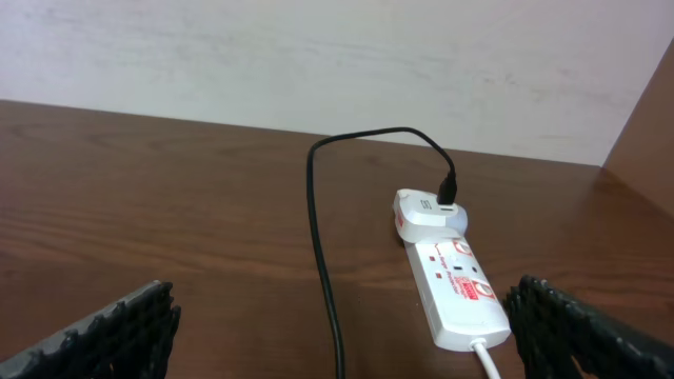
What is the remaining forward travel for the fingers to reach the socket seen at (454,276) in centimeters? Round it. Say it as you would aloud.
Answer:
eighteen centimetres
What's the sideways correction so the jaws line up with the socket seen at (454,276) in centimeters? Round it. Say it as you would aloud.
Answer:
right by eleven centimetres
